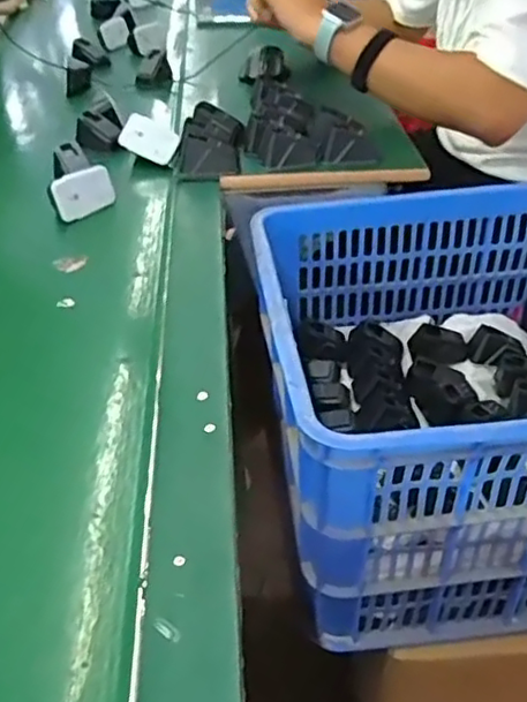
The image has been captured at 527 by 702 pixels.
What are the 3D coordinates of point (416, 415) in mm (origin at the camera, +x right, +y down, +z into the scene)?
(168, 72, 745)

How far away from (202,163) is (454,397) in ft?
1.28

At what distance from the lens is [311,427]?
1.683ft

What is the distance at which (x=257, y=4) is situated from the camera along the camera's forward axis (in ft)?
3.16

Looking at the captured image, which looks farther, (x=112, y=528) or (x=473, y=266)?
(x=473, y=266)

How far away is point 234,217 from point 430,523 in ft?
1.40

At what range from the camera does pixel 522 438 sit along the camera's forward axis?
20.21 inches

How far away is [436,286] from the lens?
875 millimetres

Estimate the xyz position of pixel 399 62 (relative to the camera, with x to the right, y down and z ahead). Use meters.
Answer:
(0.164, -0.345, 0.854)

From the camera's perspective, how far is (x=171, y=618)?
0.36m

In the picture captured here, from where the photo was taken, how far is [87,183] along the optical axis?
0.75 meters

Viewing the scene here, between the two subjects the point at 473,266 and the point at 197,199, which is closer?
the point at 197,199

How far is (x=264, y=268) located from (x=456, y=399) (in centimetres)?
24.5

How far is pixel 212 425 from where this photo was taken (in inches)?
18.60

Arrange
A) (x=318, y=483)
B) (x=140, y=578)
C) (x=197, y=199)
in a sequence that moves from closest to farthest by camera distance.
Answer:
(x=140, y=578)
(x=318, y=483)
(x=197, y=199)

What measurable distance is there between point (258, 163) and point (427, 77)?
0.749ft

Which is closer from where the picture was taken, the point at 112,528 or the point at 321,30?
the point at 112,528

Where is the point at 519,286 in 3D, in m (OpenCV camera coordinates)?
(0.326, -0.080, 0.882)

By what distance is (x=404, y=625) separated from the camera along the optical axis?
0.67m

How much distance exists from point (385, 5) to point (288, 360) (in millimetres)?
896

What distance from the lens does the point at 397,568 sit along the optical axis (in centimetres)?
62.5

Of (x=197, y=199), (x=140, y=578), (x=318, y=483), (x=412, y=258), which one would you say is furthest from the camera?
(x=412, y=258)

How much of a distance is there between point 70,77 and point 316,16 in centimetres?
42.0
